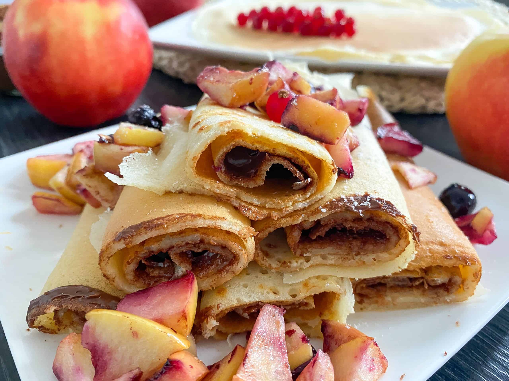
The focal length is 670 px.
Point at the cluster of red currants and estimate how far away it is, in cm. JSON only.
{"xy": [300, 21], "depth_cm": 43.7}
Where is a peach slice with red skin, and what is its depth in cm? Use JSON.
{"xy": [166, 304], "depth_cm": 20.6}
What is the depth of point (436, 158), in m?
0.31
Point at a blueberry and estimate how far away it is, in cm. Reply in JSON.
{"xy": [144, 117], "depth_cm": 26.8}
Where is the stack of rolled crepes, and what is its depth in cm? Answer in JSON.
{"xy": [253, 225], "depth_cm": 22.2}
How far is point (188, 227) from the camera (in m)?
0.21
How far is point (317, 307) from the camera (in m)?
0.23
